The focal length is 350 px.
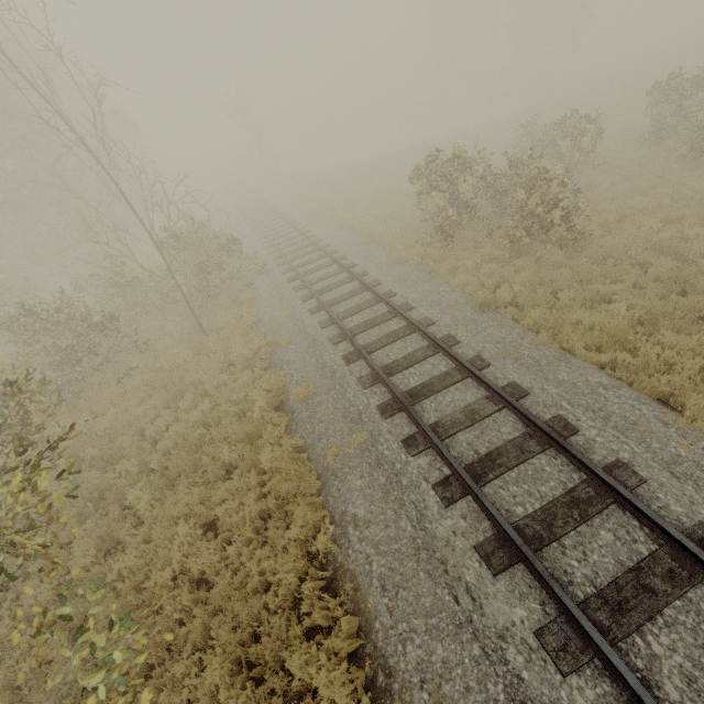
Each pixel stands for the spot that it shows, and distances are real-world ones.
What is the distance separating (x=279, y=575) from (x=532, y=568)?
349 cm

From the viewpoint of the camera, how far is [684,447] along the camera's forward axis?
510 centimetres

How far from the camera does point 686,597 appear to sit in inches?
150

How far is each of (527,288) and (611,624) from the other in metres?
7.22

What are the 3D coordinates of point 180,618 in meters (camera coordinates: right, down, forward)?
(-2.75, 4.29, 5.66)

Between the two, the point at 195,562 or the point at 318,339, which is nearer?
the point at 195,562

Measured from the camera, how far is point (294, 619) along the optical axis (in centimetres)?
508

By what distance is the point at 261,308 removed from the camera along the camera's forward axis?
12.8m

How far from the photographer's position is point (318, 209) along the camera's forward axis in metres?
21.6

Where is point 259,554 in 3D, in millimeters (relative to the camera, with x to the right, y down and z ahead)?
(-1571, 3430, 5949)

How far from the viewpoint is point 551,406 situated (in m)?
6.13

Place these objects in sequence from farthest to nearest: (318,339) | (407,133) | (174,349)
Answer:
(407,133)
(174,349)
(318,339)

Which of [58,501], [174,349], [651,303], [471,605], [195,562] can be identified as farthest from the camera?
[174,349]

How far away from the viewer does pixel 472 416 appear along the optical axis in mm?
6336

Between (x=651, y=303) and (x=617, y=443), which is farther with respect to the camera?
(x=651, y=303)

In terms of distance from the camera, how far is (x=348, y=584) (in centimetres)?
505

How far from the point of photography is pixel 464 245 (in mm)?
12711

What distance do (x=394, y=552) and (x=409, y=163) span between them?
27.0 m

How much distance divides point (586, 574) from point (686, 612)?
89cm

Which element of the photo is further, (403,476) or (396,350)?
(396,350)

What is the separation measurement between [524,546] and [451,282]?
8019 mm
